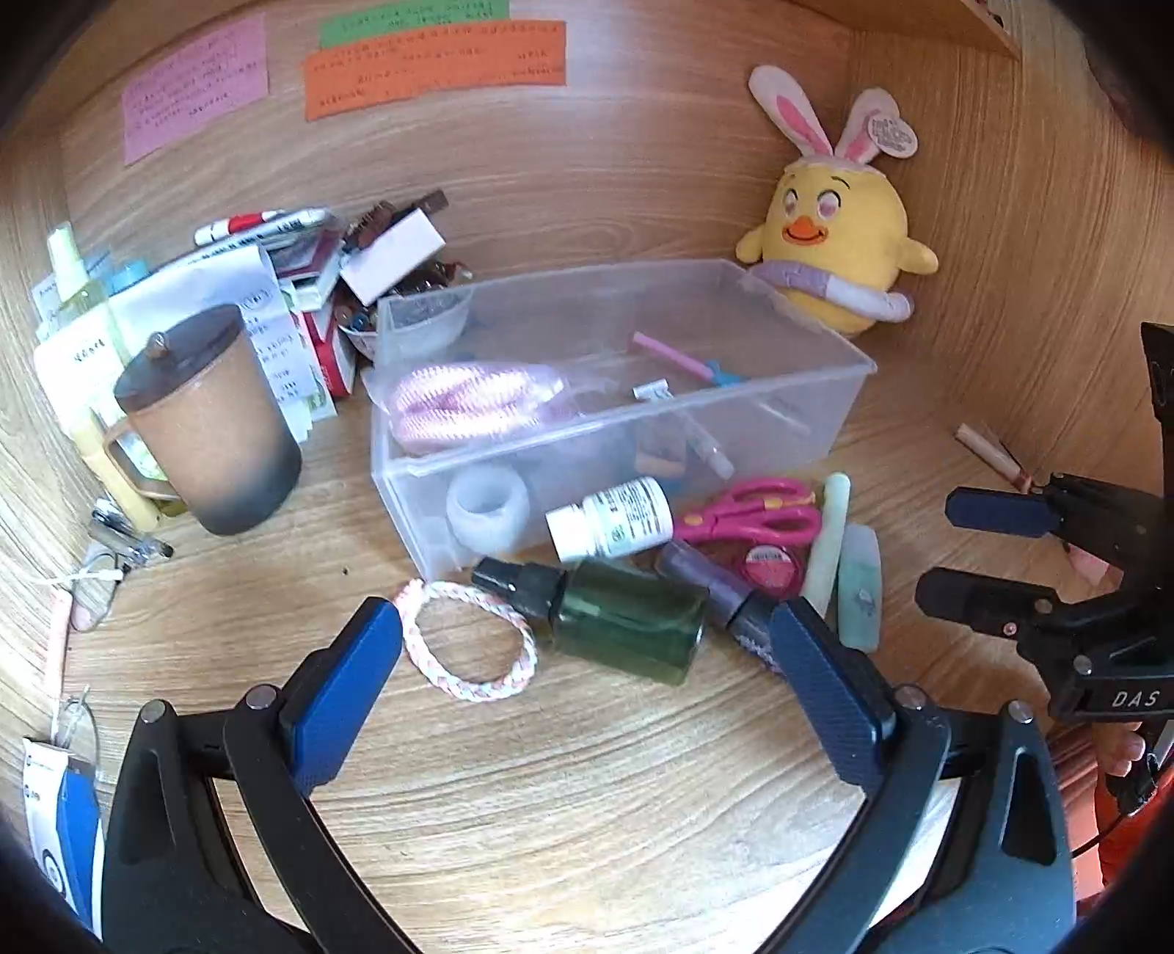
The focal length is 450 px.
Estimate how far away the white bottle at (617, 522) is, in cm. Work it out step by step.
Real span: about 5.0 cm
Endpoints: (554, 544), (668, 505)
Span in the image = sqrt((668 - 554)^2 + (544 - 505)^2) = 120 px
Distance from the camera = focal length * real span / span in the image = 450 * 5.0 / 120 = 18.8 cm
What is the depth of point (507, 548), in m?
0.209
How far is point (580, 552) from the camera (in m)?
0.182
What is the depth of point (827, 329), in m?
0.239
